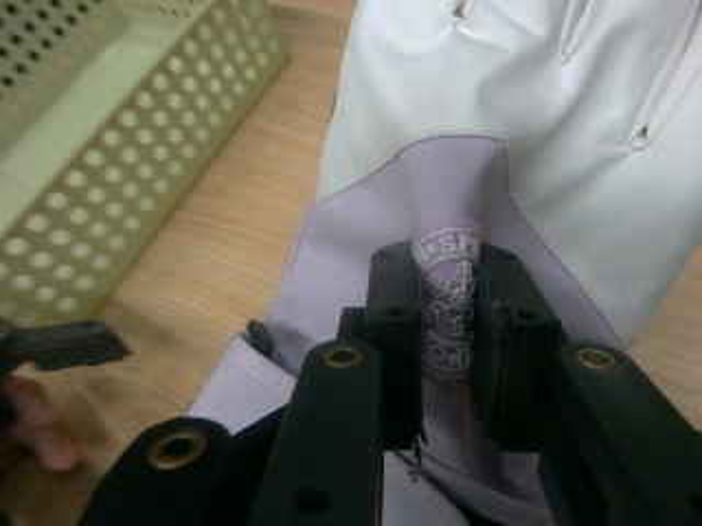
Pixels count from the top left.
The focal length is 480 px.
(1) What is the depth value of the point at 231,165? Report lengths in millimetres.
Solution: 341
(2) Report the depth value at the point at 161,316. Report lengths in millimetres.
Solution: 298
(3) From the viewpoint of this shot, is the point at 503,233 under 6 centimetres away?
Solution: no
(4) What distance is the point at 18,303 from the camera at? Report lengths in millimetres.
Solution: 267
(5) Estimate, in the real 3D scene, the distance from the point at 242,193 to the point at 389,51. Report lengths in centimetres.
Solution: 23.9
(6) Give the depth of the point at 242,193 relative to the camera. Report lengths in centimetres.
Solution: 32.6
